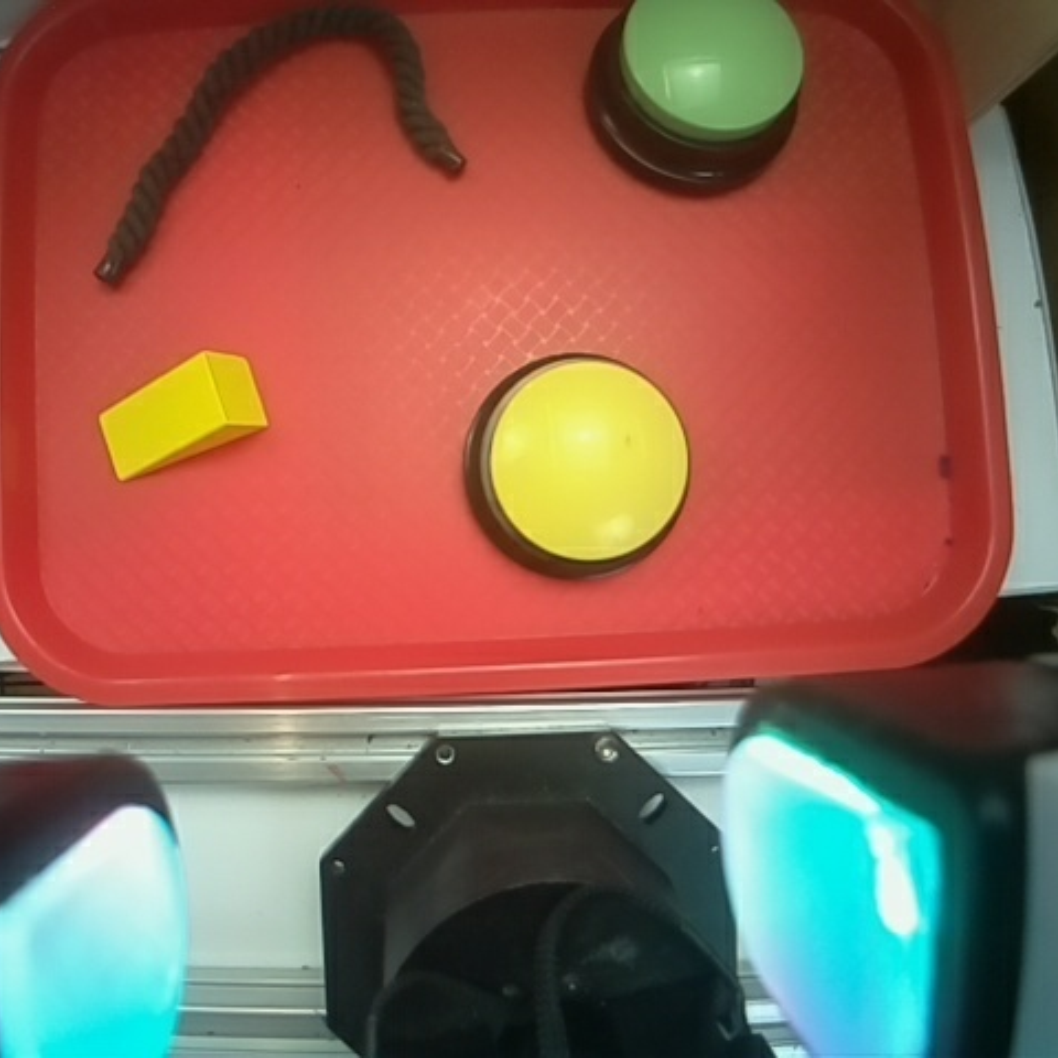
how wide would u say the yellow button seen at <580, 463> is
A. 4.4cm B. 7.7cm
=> B
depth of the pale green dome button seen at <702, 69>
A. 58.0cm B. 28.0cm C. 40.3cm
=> B
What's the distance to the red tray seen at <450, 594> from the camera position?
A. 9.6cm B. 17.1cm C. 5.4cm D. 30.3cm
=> D
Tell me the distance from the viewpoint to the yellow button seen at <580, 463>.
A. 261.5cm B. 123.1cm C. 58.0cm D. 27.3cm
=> D
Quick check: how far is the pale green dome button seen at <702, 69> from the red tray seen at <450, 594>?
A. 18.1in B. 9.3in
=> B
